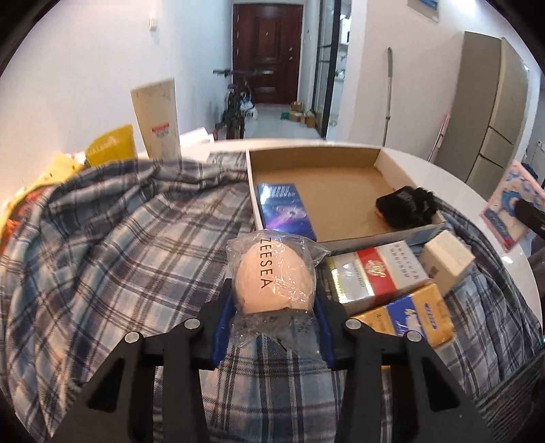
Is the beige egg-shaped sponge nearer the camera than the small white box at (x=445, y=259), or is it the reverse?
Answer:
The beige egg-shaped sponge.
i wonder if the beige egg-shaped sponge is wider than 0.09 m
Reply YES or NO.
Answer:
NO.
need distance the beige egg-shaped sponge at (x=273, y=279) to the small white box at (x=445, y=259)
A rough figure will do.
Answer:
About 0.18 m.
